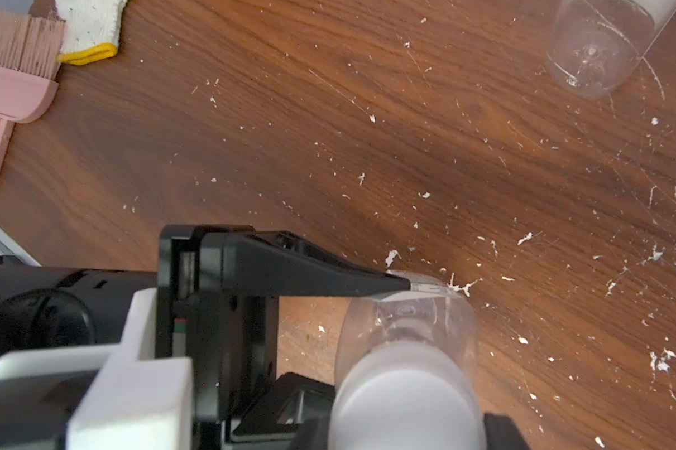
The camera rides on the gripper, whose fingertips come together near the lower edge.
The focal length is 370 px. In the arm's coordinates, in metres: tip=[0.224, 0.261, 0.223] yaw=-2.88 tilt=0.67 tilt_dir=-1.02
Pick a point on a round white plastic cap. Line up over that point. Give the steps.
Round white plastic cap: pixel (406, 444)
Where the gripper would land: (392, 438)
Offset right in the picture ≈ 0.006 m
Offset up in the picture ≈ 0.004 m
Picture right, in the arm's axes = (cos(yaw), sin(yaw)) = (cos(-2.88), sin(-2.88)) = (-0.966, -0.259)
Picture up, in the arm's axes = (-sin(yaw), cos(yaw)) = (0.259, -0.966)
Move = offset right · picture right + offset up · picture up = 0.006 · (-0.966, -0.259) + 0.004 · (0.259, -0.966) = (-0.005, -0.005) m
New position = tip + move = (0.224, 0.261) + (-0.005, -0.005) = (0.219, 0.256) m
Length of the move = √((-0.005)² + (-0.005)²) = 0.007 m
Already lined up (within 0.02 m)? 0.007 < 0.02, so yes
